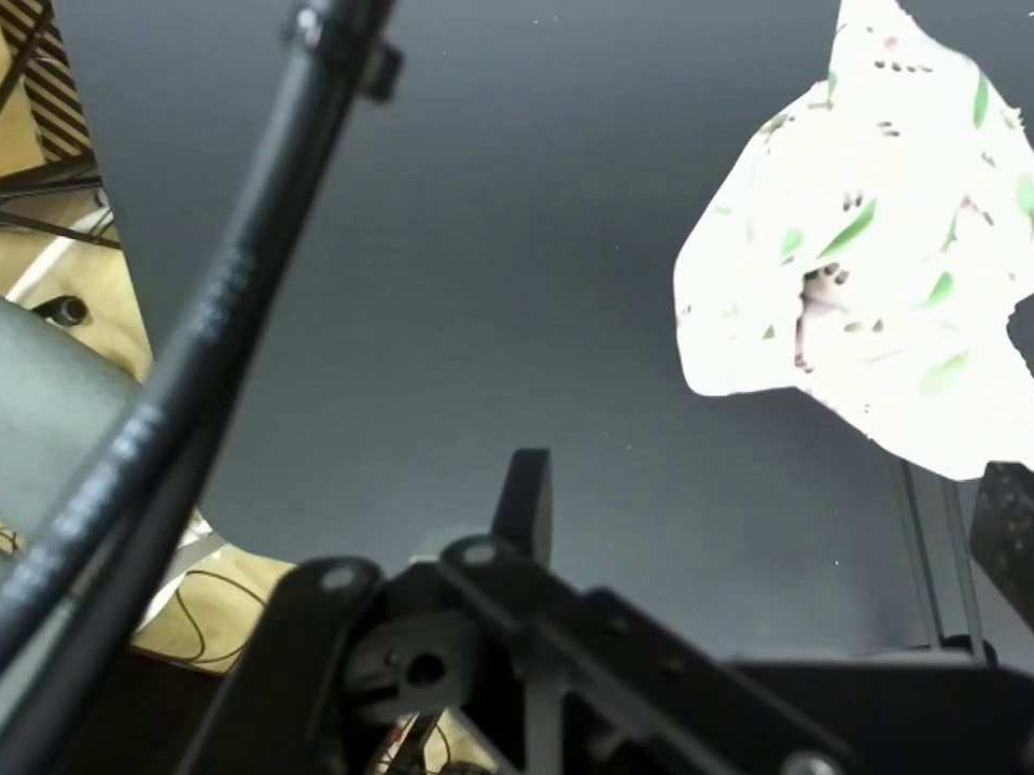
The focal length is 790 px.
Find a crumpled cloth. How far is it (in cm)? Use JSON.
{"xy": [872, 249], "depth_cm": 19.2}
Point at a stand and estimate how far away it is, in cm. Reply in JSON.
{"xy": [938, 572], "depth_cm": 55.0}
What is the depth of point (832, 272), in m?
0.199
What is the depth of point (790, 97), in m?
0.424
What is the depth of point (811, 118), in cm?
19.3
